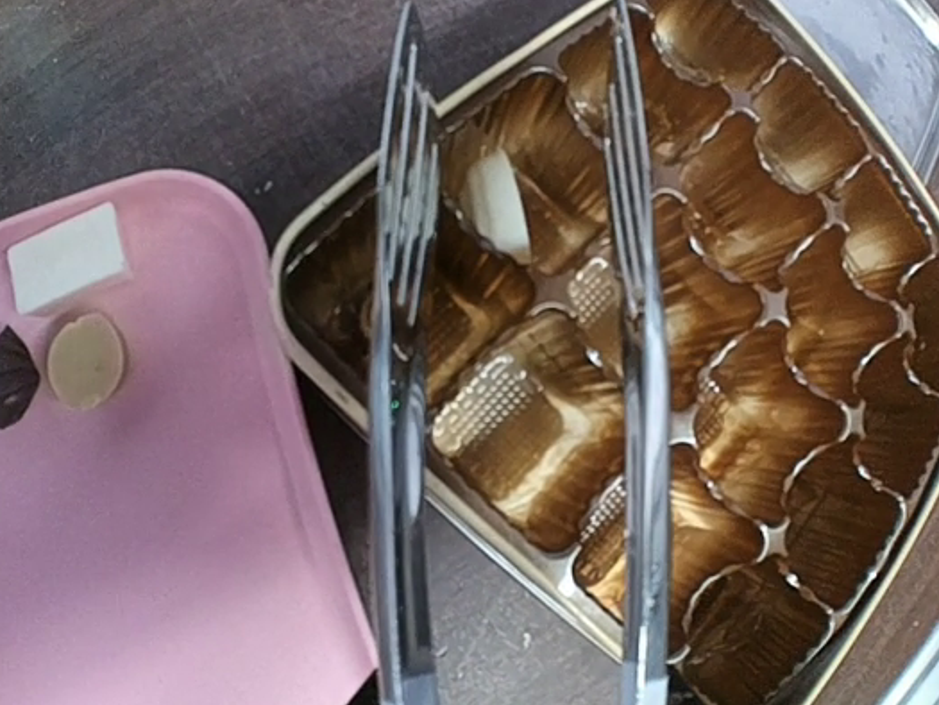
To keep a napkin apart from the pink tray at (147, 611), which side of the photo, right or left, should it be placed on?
right
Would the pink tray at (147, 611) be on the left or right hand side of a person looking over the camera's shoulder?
left
